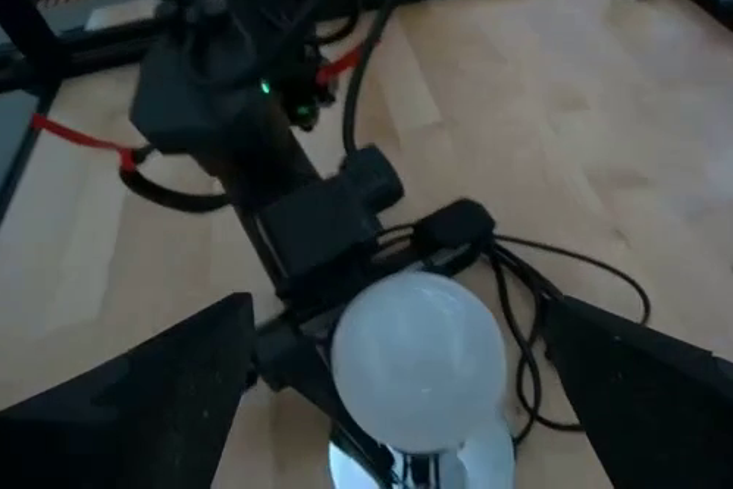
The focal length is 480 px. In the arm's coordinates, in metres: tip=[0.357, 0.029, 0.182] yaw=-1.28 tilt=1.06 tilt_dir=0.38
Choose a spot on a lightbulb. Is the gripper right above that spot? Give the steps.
Lightbulb: pixel (417, 348)
Going straight down, the gripper lands at: (417, 399)
Gap right in the picture ≈ 0.001 m
Gap up in the picture ≈ 0.013 m
Picture right, in the arm's axes = (cos(yaw), sin(yaw)) = (cos(-1.28), sin(-1.28)) = (0.287, -0.958)
Picture up, in the arm's axes = (-sin(yaw), cos(yaw)) = (0.958, 0.287)
Move = gap right × picture right + gap up × picture up = 0.001 × (0.287, -0.958) + 0.013 × (0.958, 0.287) = (0.013, 0.003) m
Target = tip + move = (0.357, 0.029) + (0.013, 0.003) = (0.370, 0.032) m
Length of the move = √(0.013² + 0.003²) = 0.013 m
Lined up (within 0.02 m)? 0.013 < 0.02, so yes
